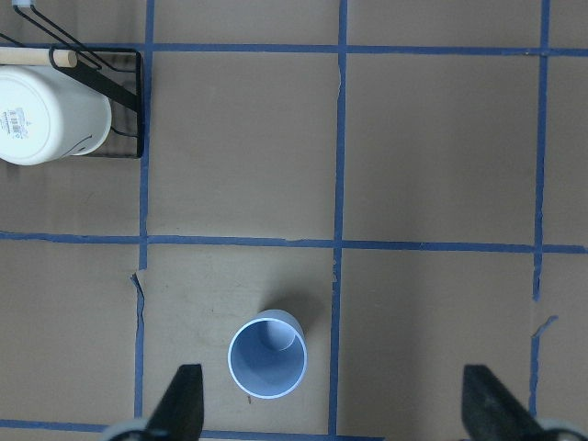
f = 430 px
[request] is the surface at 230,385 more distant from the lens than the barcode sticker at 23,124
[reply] Yes
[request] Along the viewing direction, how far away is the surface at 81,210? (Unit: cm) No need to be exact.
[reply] 53 cm
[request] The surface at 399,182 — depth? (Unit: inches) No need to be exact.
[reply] 21 in
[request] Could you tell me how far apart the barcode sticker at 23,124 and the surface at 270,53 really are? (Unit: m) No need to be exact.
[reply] 0.29 m
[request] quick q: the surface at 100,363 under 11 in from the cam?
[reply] No
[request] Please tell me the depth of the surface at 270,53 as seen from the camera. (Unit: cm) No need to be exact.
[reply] 53 cm
